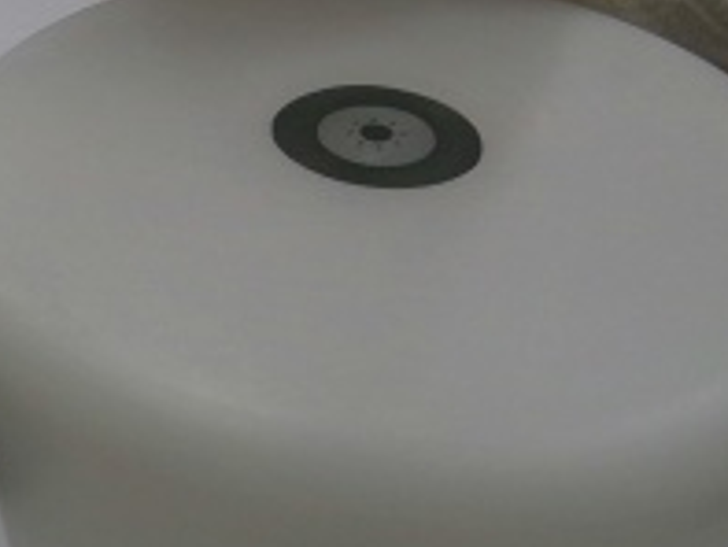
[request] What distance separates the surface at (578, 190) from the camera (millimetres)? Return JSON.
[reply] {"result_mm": 66}
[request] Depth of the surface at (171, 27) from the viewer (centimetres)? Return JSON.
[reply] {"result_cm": 8.0}
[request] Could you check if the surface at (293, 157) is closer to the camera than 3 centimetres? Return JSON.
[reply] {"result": false}
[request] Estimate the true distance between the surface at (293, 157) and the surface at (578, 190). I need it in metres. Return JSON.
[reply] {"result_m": 0.023}
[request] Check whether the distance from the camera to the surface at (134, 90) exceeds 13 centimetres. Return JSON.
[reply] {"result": false}
